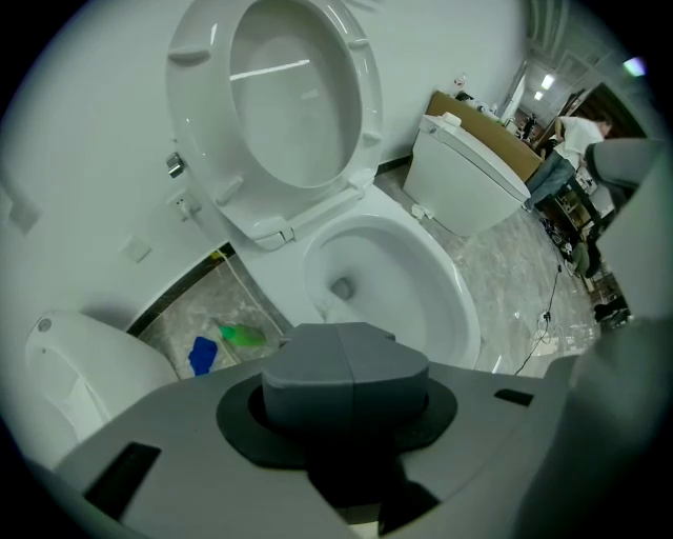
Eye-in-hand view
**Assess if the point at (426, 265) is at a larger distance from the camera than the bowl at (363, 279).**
no

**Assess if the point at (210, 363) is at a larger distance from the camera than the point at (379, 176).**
no

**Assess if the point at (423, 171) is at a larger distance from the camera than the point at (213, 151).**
yes

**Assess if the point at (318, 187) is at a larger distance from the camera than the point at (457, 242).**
no

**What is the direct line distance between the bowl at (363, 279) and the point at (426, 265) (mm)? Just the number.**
210

